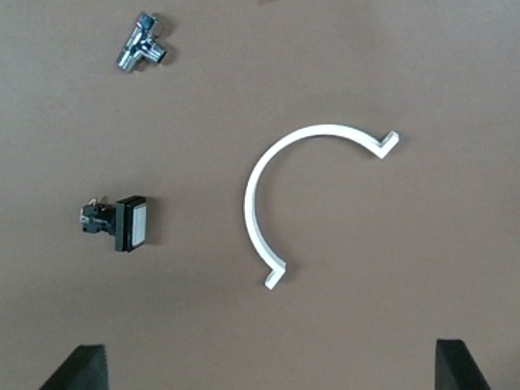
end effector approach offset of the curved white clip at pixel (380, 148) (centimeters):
37.9
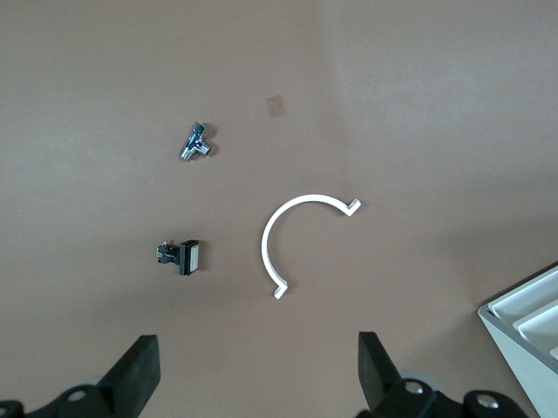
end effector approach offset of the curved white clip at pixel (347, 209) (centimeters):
35.4
